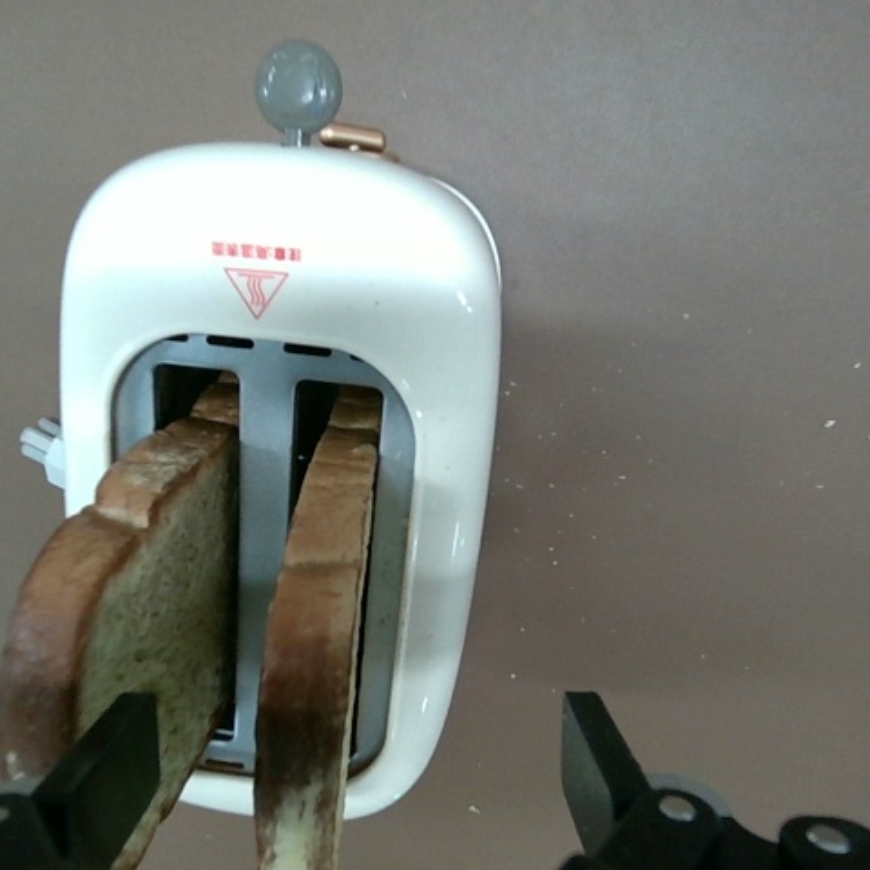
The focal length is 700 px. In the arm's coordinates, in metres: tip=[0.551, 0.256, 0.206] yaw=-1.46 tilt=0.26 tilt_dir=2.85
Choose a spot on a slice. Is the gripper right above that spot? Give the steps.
Slice: at (319, 635)
Spot straight below the gripper: (362, 708)
Error right in the image: about -0.007 m
Error up in the image: about 0.028 m
Image right, in the arm's axes = (cos(yaw), sin(yaw)) = (cos(-1.46), sin(-1.46)) = (0.111, -0.994)
Image up, in the arm's axes = (-sin(yaw), cos(yaw)) = (0.994, 0.111)
Move = error right * image right + error up * image up = -0.007 * (0.111, -0.994) + 0.028 * (0.994, 0.111) = (0.027, 0.010) m
New position = tip + move = (0.551, 0.256) + (0.027, 0.010) = (0.578, 0.266) m
Distance to move = sqrt(0.027^2 + 0.010^2) = 0.029 m
Lined up (within 0.02 m)? 0.029 >= 0.02, so no
